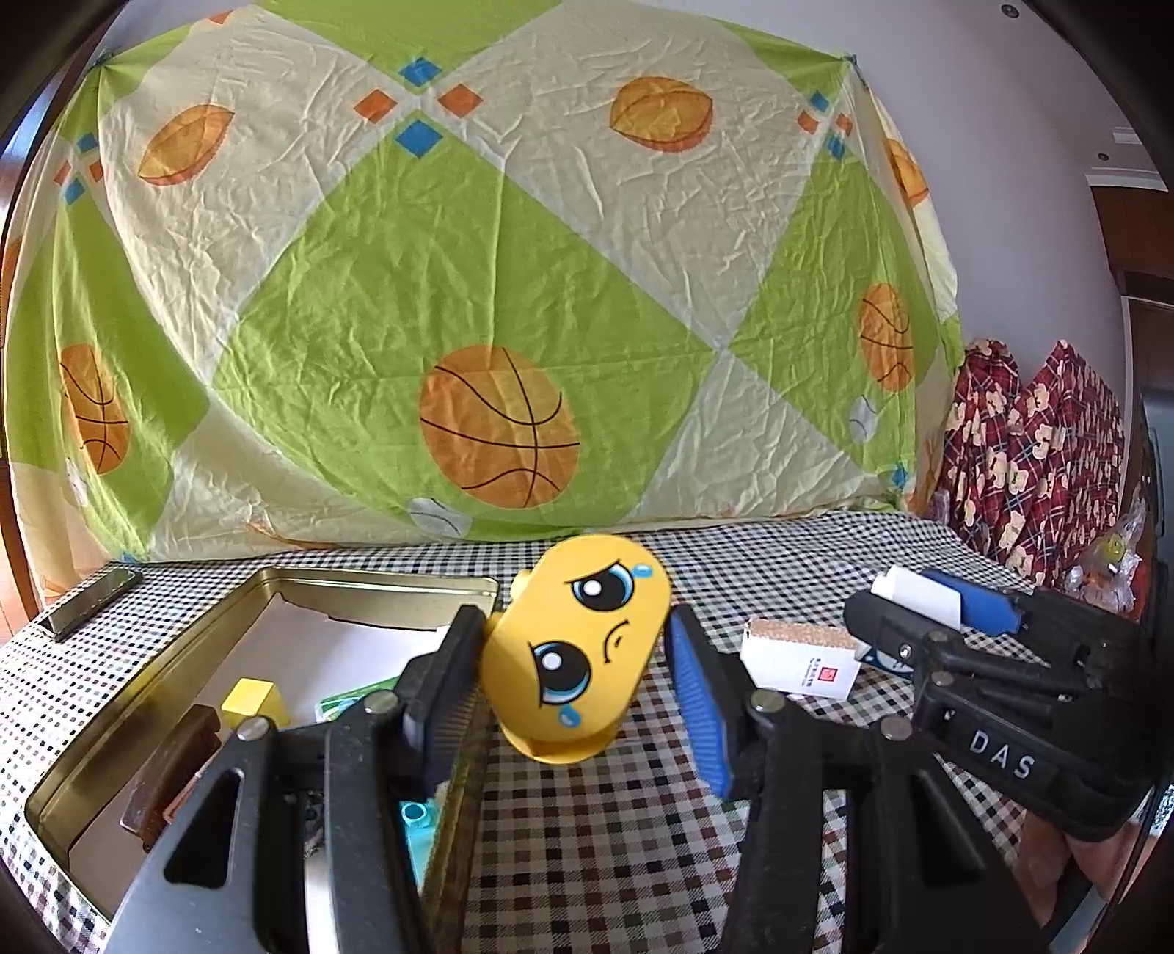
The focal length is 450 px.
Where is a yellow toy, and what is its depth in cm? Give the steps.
Location: (580, 646)
Opposite edges: (498, 616), (643, 675)
Size in pixels = sqrt((643 - 498)^2 + (675 - 616)^2) = 157 px
True size ≈ 3.8 cm
Depth = focal length * true size / size in pixels = 450 * 3.8 / 157 = 10.9 cm
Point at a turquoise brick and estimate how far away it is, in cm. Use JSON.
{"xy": [415, 815], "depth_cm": 11.9}
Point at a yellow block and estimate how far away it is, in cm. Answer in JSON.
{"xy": [254, 701], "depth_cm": 17.2}
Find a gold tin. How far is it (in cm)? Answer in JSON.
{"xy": [367, 584], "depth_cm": 29.5}
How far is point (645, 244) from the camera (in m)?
0.399
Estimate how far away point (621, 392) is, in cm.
43.5
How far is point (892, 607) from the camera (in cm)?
12.5
